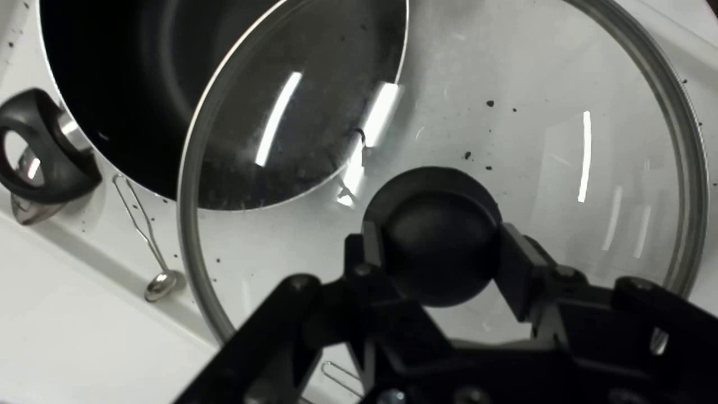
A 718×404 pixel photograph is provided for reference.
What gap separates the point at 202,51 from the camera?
383mm

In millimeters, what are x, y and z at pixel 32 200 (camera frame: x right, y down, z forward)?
(-253, -3, 318)

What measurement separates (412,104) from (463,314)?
0.663 feet

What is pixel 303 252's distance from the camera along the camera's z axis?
1.310 feet

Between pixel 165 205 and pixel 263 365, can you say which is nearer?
pixel 263 365

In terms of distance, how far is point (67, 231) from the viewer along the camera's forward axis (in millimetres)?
430

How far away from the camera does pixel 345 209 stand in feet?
1.27

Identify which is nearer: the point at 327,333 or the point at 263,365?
the point at 263,365

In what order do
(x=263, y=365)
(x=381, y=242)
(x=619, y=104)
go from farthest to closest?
(x=619, y=104)
(x=381, y=242)
(x=263, y=365)

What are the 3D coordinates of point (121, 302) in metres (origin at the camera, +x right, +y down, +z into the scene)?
(-0.254, 0.105, 0.439)

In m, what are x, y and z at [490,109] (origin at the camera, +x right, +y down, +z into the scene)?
(0.112, -0.081, 0.353)

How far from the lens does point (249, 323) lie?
0.330ft

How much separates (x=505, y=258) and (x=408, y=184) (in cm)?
4.7

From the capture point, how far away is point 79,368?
46.4 centimetres

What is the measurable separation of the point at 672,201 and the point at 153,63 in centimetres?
47.4

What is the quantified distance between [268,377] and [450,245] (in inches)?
3.49

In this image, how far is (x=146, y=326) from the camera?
441 mm

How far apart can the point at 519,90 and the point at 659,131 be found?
0.387 feet

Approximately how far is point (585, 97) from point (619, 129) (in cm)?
3.9

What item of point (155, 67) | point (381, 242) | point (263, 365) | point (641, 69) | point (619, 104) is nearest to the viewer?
point (263, 365)

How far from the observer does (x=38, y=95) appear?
30.3 centimetres

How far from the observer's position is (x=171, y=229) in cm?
41.6

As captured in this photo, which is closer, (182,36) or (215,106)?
(215,106)
